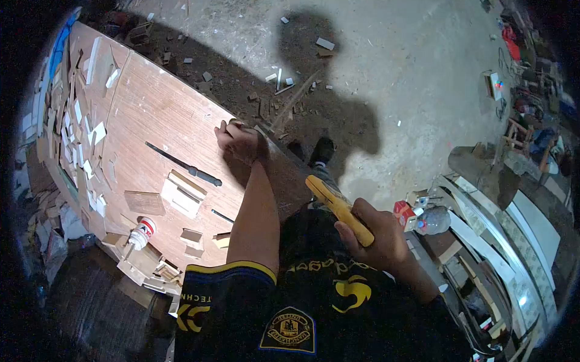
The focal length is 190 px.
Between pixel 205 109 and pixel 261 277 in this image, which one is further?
pixel 205 109

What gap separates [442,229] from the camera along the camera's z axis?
1.39 meters

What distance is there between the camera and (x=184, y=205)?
0.52 meters

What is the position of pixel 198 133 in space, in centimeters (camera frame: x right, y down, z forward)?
(-25.9, -13.6, 47.3)

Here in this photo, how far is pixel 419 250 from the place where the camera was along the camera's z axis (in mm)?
1503

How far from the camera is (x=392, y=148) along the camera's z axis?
1297 mm

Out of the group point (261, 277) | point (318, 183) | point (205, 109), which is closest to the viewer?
point (261, 277)

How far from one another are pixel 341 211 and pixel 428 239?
204.2 cm

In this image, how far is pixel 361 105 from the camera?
45.72 inches

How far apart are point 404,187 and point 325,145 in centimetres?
87.9

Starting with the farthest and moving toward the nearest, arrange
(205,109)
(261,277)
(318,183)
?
(205,109), (318,183), (261,277)

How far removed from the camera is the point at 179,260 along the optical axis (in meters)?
0.70

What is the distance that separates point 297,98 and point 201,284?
1.14 m

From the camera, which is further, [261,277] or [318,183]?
[318,183]

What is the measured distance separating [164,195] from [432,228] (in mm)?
2012

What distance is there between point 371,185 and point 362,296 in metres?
1.34

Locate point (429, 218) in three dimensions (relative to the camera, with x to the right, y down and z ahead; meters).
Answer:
(1.397, 0.368, 1.461)

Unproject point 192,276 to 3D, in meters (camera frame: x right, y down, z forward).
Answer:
(-0.139, 0.132, 0.211)

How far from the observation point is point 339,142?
1.27m

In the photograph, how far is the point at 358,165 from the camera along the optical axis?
1362mm

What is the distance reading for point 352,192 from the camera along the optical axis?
1452 millimetres

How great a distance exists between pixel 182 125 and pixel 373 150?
1265mm
